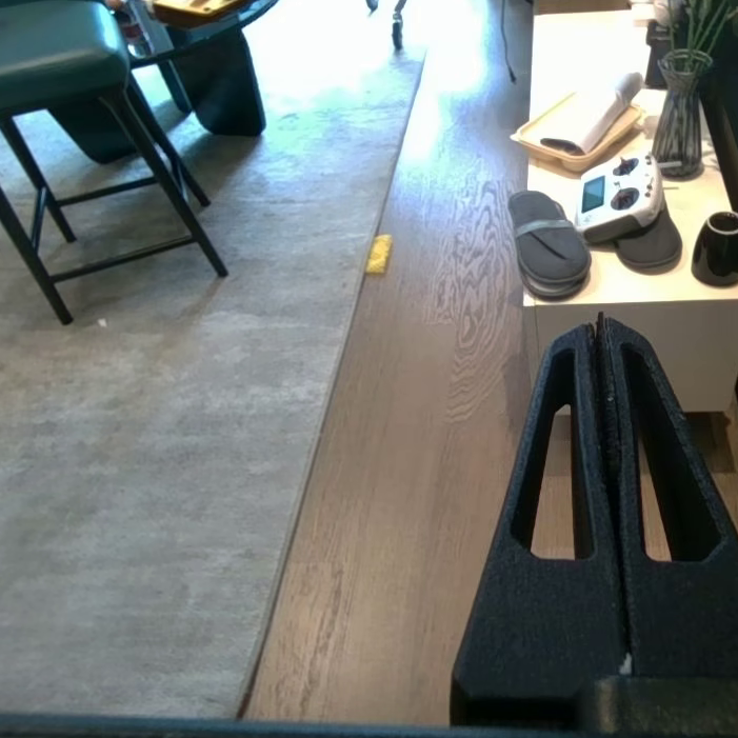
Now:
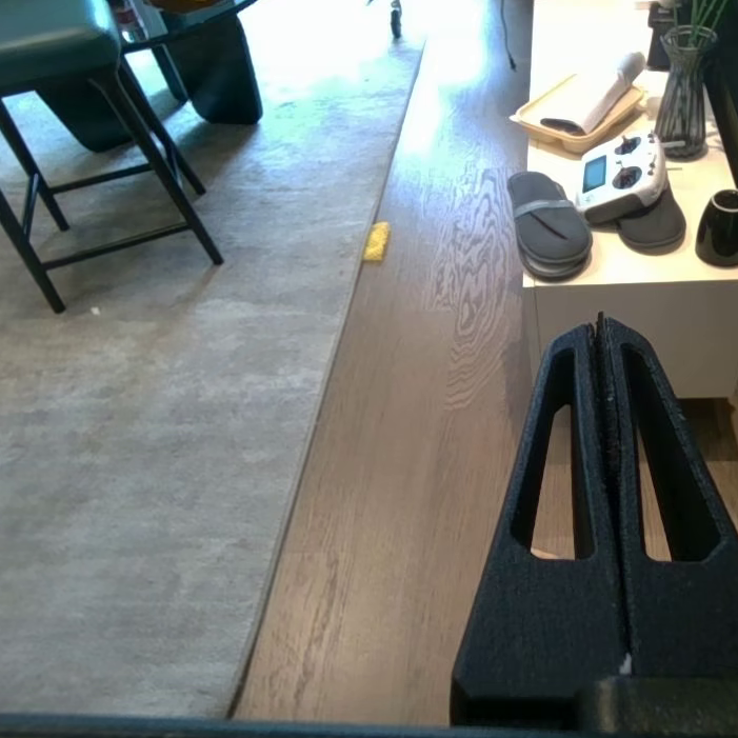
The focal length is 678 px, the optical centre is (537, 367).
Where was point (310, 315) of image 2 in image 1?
[313, 327]
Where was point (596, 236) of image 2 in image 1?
[595, 255]
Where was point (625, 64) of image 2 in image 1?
[624, 84]
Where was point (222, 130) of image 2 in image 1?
[226, 141]
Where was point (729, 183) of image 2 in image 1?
[724, 204]
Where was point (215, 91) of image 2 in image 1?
[218, 102]
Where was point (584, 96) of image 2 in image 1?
[583, 115]
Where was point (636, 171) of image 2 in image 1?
[633, 192]
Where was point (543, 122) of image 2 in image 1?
[543, 142]
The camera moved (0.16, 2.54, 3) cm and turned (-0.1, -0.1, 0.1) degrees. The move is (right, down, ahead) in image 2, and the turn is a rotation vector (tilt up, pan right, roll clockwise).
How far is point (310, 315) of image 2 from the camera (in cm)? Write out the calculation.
In image 1: (313, 327)
Lens distortion: small
With the camera's turn undone = (313, 327) rotated by (0.1, 0.1, -0.1) degrees = (314, 326)
Disparity in y = 326 - 315 = 11 px
Pixels from centre = 326 - 367 = -41 px
Depth = (focal length · move down - pixels from centre · move ahead) / disparity = (678 · 2.54 - (-41) · 3) / 11 = (1722.12 - (-123)) / 11 = 1845.12 / 11 = 167.7 cm
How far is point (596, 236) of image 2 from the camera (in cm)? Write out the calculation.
In image 1: (595, 255)
Lens distortion: small
With the camera's turn undone = (595, 255) rotated by (0.1, 0.1, -0.1) degrees = (596, 254)
Disparity in y = 254 - 236 = 18 px
Pixels from centre = 254 - 367 = -113 px
Depth = (focal length · move down - pixels from centre · move ahead) / disparity = (678 · 2.54 - (-113) · 3) / 18 = (1722.12 - (-339)) / 18 = 2061.12 / 18 = 114.5 cm
